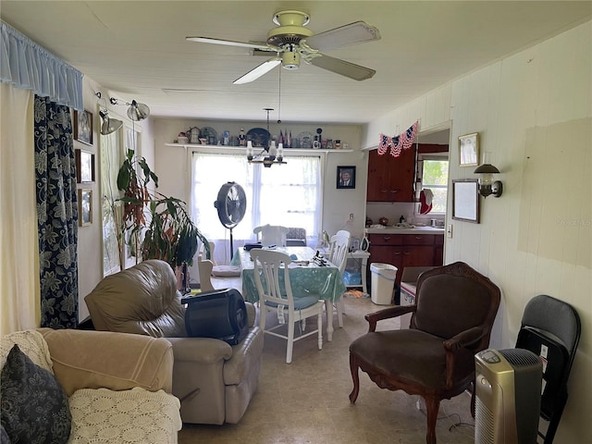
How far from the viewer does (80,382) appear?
1909 millimetres

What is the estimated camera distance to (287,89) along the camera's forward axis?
3453 millimetres

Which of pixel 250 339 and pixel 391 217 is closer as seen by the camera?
pixel 250 339

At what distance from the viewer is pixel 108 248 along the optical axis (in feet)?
12.7

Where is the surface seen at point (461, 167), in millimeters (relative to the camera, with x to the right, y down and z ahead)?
(1282, -420, 3068)

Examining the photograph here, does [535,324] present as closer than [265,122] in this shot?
Yes

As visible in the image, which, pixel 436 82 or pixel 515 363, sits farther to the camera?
pixel 436 82

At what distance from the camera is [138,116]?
3.70m

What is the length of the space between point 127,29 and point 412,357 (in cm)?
242

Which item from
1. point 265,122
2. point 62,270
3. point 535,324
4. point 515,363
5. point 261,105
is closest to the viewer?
point 515,363

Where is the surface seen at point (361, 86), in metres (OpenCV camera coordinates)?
(0.54, -1.13, 3.29)

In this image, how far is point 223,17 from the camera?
1921mm

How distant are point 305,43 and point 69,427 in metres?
1.94

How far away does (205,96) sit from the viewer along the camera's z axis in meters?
3.86

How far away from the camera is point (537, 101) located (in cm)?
225

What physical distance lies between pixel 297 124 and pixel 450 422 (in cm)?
424

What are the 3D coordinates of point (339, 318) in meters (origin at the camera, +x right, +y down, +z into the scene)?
(0.46, 1.01, 4.14)

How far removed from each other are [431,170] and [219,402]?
4.74 m

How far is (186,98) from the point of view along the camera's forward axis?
13.1 ft

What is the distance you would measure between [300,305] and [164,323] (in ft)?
4.07

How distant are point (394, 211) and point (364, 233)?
0.68 meters

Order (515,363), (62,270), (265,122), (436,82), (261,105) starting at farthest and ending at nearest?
(265,122)
(261,105)
(436,82)
(62,270)
(515,363)

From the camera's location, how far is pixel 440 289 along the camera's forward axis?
2725mm
